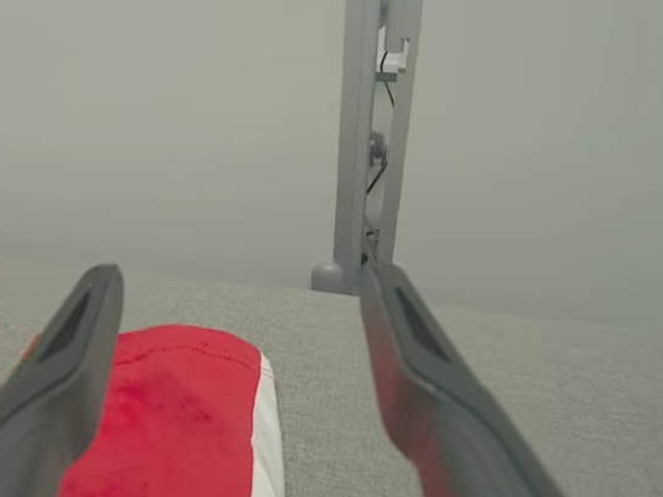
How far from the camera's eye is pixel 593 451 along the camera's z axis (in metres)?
0.298

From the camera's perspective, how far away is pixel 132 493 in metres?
0.233

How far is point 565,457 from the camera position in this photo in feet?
0.951

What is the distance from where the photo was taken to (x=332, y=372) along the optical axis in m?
0.333

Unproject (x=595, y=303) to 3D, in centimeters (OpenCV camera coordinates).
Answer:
(29.0, 6.0, 72.0)

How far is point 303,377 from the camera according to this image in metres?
0.325

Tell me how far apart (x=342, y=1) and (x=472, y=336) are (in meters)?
0.374

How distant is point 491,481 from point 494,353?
31.4cm

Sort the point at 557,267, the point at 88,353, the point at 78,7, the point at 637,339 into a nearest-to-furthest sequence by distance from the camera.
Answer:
the point at 88,353
the point at 637,339
the point at 78,7
the point at 557,267

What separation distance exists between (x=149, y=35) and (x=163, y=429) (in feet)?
1.609

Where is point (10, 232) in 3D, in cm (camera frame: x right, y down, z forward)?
(-42.7, -2.1, 73.4)

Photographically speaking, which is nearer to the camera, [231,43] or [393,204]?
[231,43]

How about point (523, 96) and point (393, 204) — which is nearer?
point (523, 96)

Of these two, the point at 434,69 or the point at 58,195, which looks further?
the point at 58,195

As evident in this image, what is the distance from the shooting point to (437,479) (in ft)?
0.250

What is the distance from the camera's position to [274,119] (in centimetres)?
65.1

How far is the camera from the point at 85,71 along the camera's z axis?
636 mm

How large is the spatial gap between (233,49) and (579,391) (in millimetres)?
464

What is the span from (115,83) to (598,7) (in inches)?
19.42

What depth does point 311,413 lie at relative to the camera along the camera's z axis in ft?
0.979

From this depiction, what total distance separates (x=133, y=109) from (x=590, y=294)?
556 millimetres

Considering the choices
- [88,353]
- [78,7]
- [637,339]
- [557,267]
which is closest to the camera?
[88,353]

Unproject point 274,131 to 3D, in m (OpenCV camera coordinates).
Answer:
(-0.065, -0.131, 0.657)
